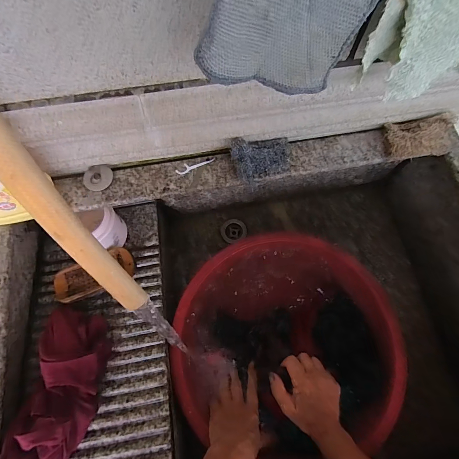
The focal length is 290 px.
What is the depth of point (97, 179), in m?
0.470
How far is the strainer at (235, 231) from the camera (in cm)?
68.6
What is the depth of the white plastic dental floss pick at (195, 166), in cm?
49.1
